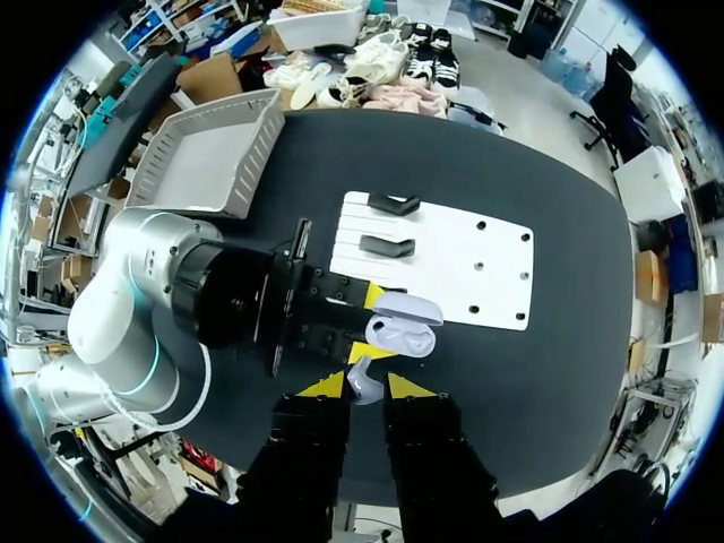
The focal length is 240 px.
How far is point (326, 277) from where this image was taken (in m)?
0.18

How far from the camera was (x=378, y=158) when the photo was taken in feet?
1.11

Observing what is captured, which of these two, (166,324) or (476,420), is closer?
(476,420)

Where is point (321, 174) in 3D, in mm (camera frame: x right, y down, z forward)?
(-71, -171, 342)

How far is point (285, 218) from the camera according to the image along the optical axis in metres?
0.34

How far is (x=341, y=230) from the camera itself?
0.32m

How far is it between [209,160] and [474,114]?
118.4cm

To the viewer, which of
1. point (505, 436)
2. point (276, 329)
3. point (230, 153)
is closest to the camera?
point (276, 329)

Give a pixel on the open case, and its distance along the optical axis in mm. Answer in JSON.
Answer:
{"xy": [398, 335], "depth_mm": 160}

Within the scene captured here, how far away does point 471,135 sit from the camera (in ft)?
1.11

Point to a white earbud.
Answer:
[362,384]

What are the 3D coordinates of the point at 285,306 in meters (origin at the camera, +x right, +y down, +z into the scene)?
(-0.065, 0.018, 0.182)

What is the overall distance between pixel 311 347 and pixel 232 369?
239 millimetres

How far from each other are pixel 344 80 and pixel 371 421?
840mm

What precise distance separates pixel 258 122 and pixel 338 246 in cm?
23.2

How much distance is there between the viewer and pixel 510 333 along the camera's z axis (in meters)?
0.30

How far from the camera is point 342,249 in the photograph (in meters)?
0.32

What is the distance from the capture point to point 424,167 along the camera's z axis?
334mm

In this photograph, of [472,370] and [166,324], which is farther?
[166,324]
